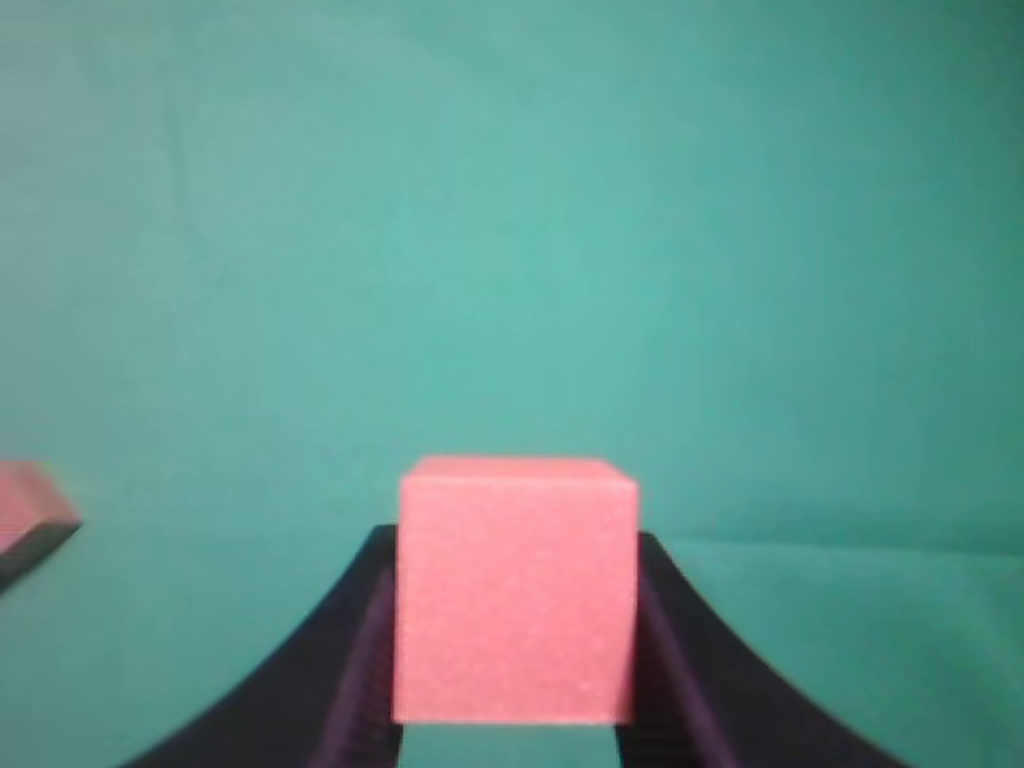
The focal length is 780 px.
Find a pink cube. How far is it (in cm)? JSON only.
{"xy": [517, 548], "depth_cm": 9.9}
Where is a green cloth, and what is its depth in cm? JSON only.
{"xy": [698, 244], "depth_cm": 33.0}
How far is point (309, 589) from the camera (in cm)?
30.0
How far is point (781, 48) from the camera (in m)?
0.352
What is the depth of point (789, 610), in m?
0.300
